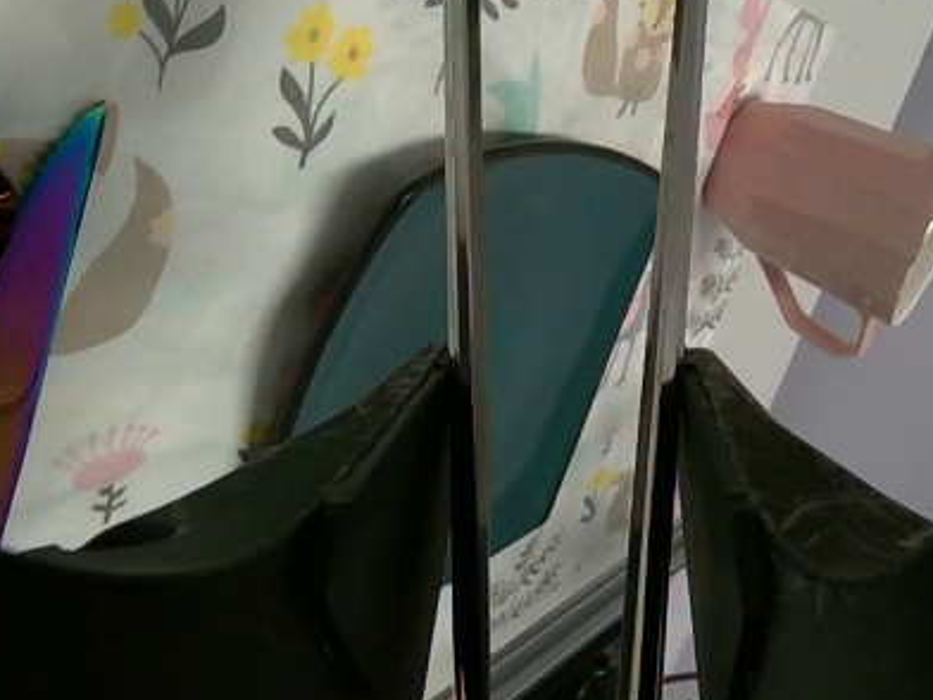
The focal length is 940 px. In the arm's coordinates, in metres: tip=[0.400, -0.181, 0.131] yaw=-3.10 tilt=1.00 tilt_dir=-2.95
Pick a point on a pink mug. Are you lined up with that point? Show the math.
Pink mug: at (848, 205)
Where the gripper would land if lowered vertically: (139, 145)
Gap right in the picture ≈ 0.245 m
Gap up in the picture ≈ -0.150 m
Picture right, in the arm's axes = (cos(yaw), sin(yaw)) = (cos(-3.10), sin(-3.10)) = (-0.999, -0.042)
Picture up, in the arm's axes = (-sin(yaw), cos(yaw)) = (0.042, -0.999)
Move = gap right × picture right + gap up × picture up = 0.245 × (-0.999, -0.042) + (-0.150) × (0.042, -0.999) = (-0.251, 0.140) m
Goal = tip + move = (0.400, -0.181) + (-0.251, 0.140) = (0.149, -0.041) m
Distance to move = √((-0.251)² + 0.140²) = 0.287 m
Lined up (within 0.02 m)? 0.287 ≥ 0.02, so no
